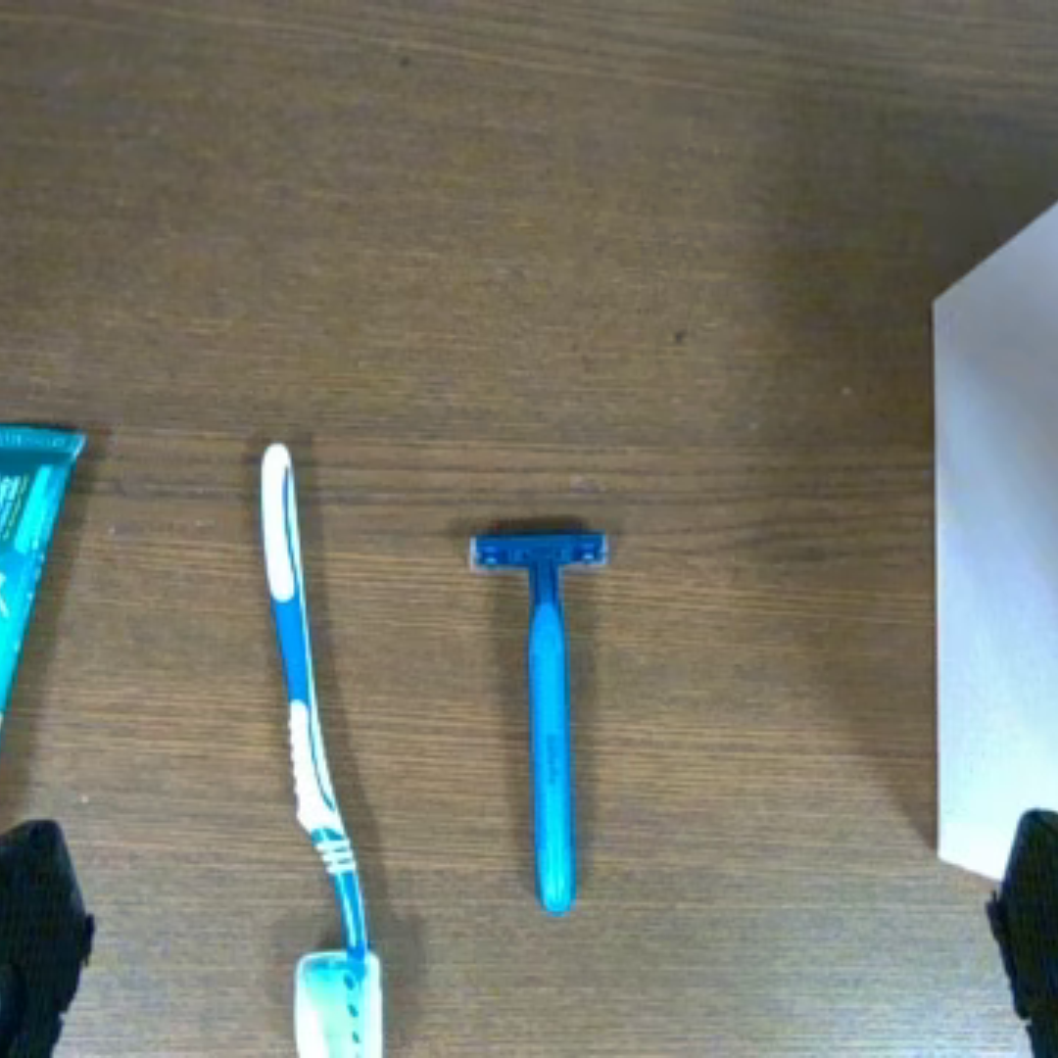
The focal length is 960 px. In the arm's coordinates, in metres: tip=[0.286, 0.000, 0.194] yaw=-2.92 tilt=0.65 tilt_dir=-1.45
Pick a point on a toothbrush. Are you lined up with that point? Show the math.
Toothbrush: at (342, 974)
Going straight down, the gripper lands at: (489, 763)
Error right in the picture ≈ -0.041 m
Error up in the picture ≈ -0.058 m
Picture right, in the arm's axes = (cos(yaw), sin(yaw)) = (cos(-2.92), sin(-2.92)) = (-0.976, -0.220)
Picture up, in the arm's axes = (-sin(yaw), cos(yaw)) = (0.220, -0.976)
Move = error right * picture right + error up * picture up = -0.041 * (-0.976, -0.220) + (-0.058) * (0.220, -0.976) = (0.027, 0.066) m
Target = tip + move = (0.286, 0.000) + (0.027, 0.066) = (0.313, 0.066) m
Length of the move = sqrt(0.027^2 + 0.066^2) = 0.071 m
Lined up (within 0.02 m)? 0.071 >= 0.02, so no
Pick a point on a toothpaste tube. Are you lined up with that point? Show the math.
Toothpaste tube: at (22, 454)
Going straight down, the gripper lands at: (489, 763)
Error right in the picture ≈ -0.145 m
Error up in the picture ≈ 0.091 m
Picture right, in the arm's axes = (cos(yaw), sin(yaw)) = (cos(-2.92), sin(-2.92)) = (-0.976, -0.220)
Picture up, in the arm's axes = (-sin(yaw), cos(yaw)) = (0.220, -0.976)
Move = error right * picture right + error up * picture up = -0.145 * (-0.976, -0.220) + 0.091 * (0.220, -0.976) = (0.162, -0.057) m
Target = tip + move = (0.286, 0.000) + (0.162, -0.057) = (0.448, -0.057) m
Length of the move = sqrt(0.162^2 + (-0.057)^2) = 0.172 m
Lined up (within 0.02 m)? 0.172 >= 0.02, so no
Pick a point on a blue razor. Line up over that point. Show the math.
Blue razor: at (536, 553)
Going straight down, the gripper lands at: (489, 763)
Error right in the picture ≈ 0.013 m
Error up in the picture ≈ 0.065 m
Picture right, in the arm's axes = (cos(yaw), sin(yaw)) = (cos(-2.92), sin(-2.92)) = (-0.976, -0.220)
Picture up, in the arm's axes = (-sin(yaw), cos(yaw)) = (0.220, -0.976)
Move = error right * picture right + error up * picture up = 0.013 * (-0.976, -0.220) + 0.065 * (0.220, -0.976) = (0.002, -0.066) m
Target = tip + move = (0.286, 0.000) + (0.002, -0.066) = (0.288, -0.066) m
Length of the move = sqrt(0.002^2 + (-0.066)^2) = 0.066 m
Lined up before moving (within 0.02 m)? 0.066 >= 0.02, so no
